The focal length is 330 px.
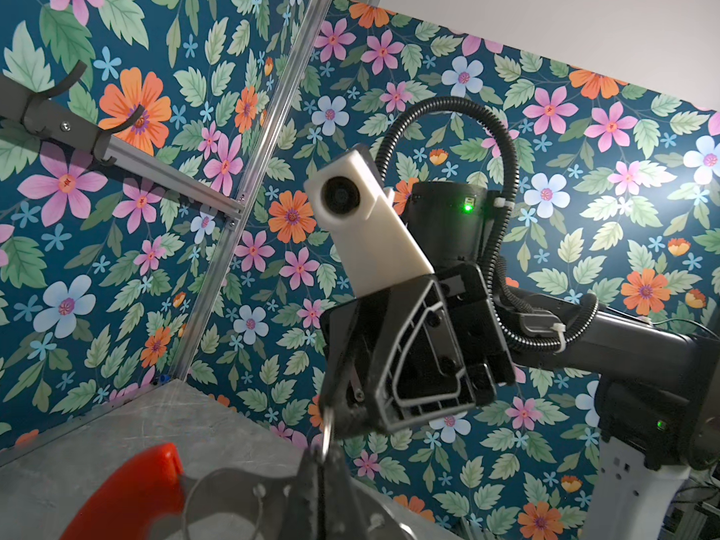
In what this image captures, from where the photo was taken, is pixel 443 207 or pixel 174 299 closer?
pixel 443 207

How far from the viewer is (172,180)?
1.652 feet

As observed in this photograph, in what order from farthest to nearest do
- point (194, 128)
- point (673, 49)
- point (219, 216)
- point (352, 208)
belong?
point (673, 49) → point (219, 216) → point (194, 128) → point (352, 208)

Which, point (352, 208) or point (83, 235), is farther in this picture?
point (83, 235)

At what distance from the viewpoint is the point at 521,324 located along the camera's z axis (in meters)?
0.264

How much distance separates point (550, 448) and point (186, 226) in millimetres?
872

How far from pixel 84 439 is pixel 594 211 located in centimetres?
101.0

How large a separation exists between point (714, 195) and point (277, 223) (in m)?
0.905

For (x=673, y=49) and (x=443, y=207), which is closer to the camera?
(x=443, y=207)

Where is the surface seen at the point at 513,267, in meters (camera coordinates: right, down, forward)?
(0.328, -0.004, 0.763)

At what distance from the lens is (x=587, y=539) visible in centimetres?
43.6

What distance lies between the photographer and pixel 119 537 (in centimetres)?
9.7

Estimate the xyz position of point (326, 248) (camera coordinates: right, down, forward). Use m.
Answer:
(-0.084, -0.046, 0.782)

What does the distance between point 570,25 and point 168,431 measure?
3.767ft

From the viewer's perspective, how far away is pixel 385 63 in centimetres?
78.7

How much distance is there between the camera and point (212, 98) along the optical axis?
21.83 inches

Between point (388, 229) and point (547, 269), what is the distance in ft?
2.245

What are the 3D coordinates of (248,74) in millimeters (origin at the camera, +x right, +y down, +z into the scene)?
(-219, -353, 631)

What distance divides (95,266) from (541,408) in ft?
2.881

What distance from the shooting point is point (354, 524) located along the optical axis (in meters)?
0.065

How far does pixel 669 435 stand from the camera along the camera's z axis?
1.235 ft

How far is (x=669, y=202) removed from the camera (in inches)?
29.55

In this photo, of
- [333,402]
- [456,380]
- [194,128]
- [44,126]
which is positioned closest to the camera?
[333,402]
